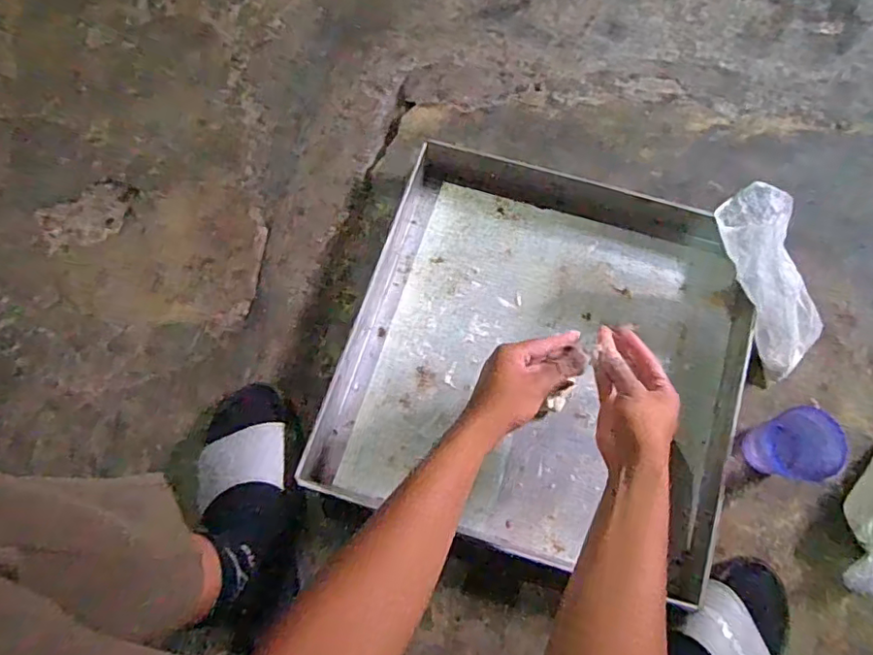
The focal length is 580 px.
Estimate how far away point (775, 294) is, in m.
0.65
